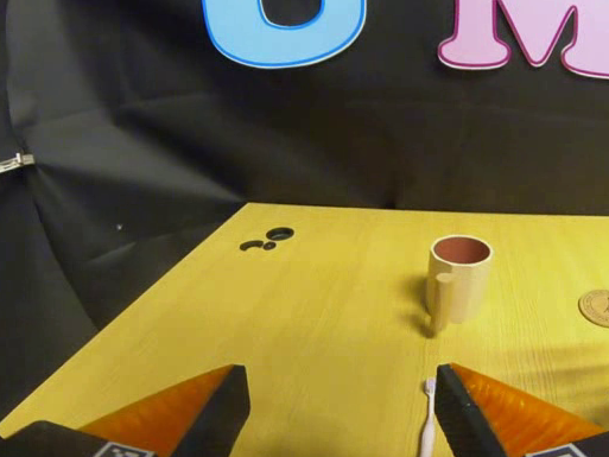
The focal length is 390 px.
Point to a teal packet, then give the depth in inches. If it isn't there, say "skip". skip
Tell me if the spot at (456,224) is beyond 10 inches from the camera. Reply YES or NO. YES
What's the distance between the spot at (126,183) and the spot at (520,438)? Roughly 33.5 inches in a straight line.
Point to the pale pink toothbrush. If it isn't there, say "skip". (425,449)
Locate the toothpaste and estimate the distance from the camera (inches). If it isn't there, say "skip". skip
